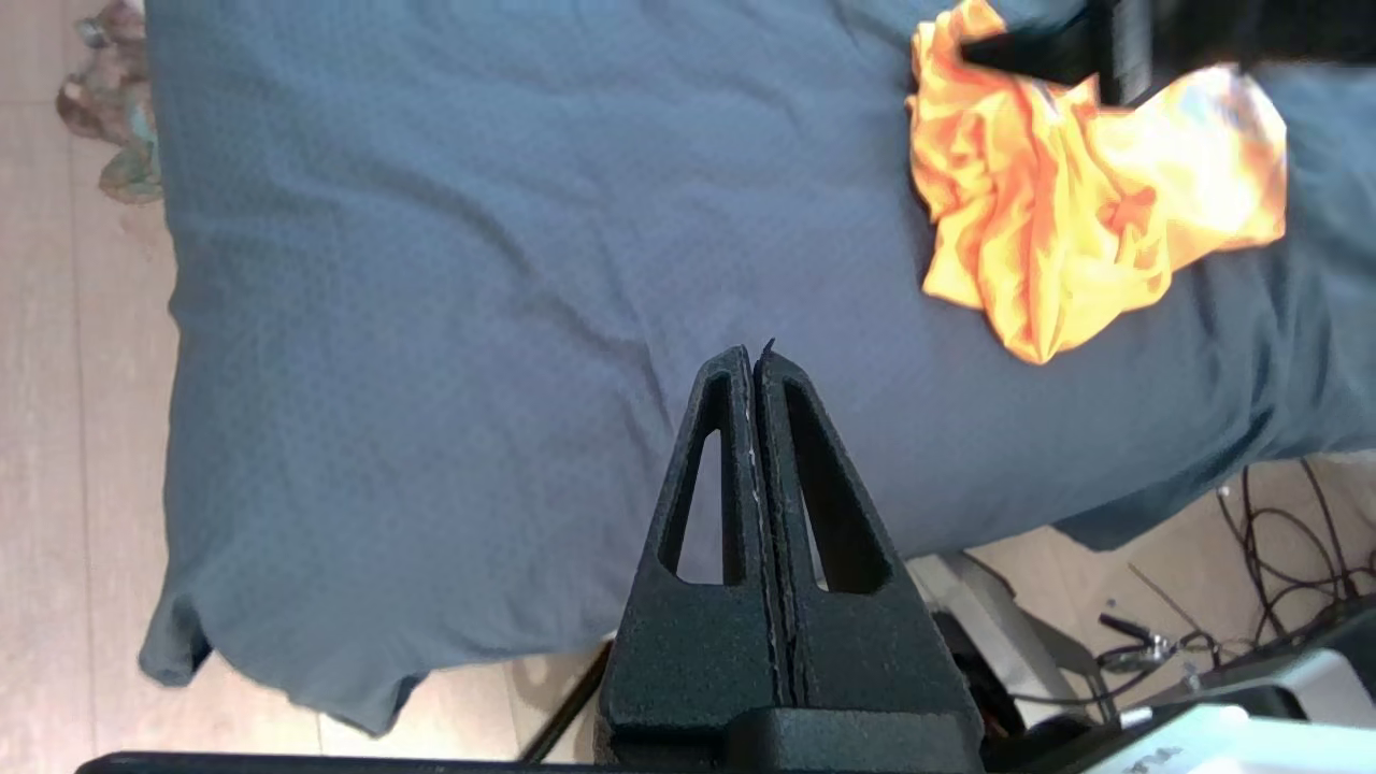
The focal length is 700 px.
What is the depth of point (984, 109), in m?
0.408
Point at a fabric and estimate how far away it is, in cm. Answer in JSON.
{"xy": [1087, 197], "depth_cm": 40.7}
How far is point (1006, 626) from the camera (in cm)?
73.9
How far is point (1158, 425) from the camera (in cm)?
45.5
